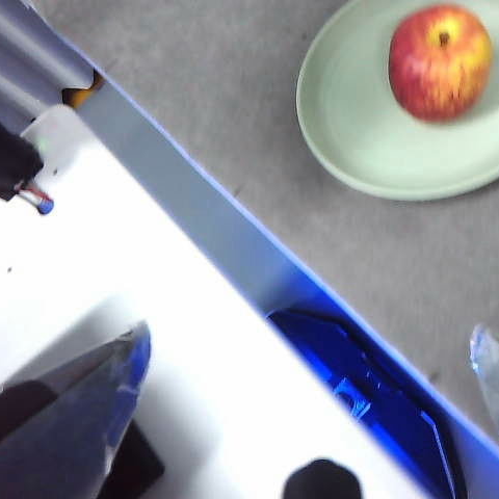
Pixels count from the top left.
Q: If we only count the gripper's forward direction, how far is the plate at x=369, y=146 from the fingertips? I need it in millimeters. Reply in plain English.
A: For the fingertips to be even with the plate at x=369, y=146, the arm must advance 264 mm.
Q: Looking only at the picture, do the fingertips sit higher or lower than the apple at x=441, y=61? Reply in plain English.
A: The fingertips are lower in the picture.
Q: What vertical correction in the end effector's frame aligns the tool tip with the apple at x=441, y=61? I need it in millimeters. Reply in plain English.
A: The up/down move of the end effector in its own frame that lines it up with the apple at x=441, y=61 is 75 mm up.
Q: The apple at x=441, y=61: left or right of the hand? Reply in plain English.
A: In this image, the apple at x=441, y=61 sits on the gripper's right.
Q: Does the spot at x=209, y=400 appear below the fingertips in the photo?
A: Yes.
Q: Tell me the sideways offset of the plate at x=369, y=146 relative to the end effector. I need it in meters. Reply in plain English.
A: Laterally, the plate at x=369, y=146 lies away from the gripper tips by 0.044 m right.
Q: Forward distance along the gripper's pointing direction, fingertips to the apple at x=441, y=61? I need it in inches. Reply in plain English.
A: The forward distance from the fingertips along the gripper's pointing direction to the apple at x=441, y=61 is 8.4 in.
